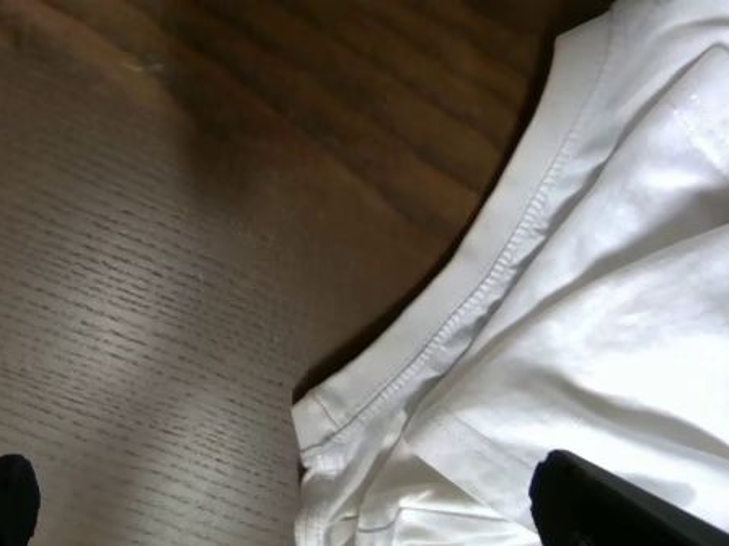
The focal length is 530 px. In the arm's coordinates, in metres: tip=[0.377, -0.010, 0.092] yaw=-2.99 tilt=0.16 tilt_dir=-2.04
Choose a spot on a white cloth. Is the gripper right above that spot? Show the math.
White cloth: pixel (599, 336)
Going straight down, the gripper lands at: (257, 297)
Error right in the picture ≈ 0.127 m
Error up in the picture ≈ -0.014 m
Picture right, in the arm's axes = (cos(yaw), sin(yaw)) = (cos(-2.99), sin(-2.99)) = (-0.989, -0.151)
Picture up, in the arm's axes = (-sin(yaw), cos(yaw)) = (0.151, -0.989)
Move = error right * picture right + error up * picture up = 0.127 * (-0.989, -0.151) + (-0.014) * (0.151, -0.989) = (-0.128, -0.005) m
Target = tip + move = (0.377, -0.010) + (-0.128, -0.005) = (0.249, -0.015) m
Distance to move = sqrt((-0.128)^2 + (-0.005)^2) = 0.128 m
Lined up (within 0.02 m)? 0.128 >= 0.02, so no
